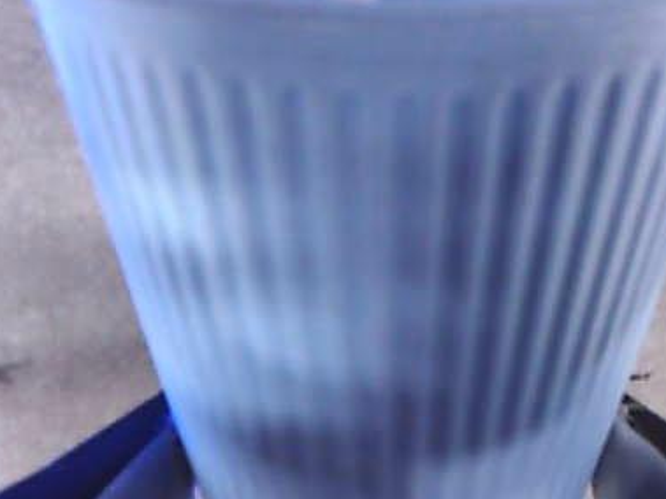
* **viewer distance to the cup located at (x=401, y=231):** 0.064 m
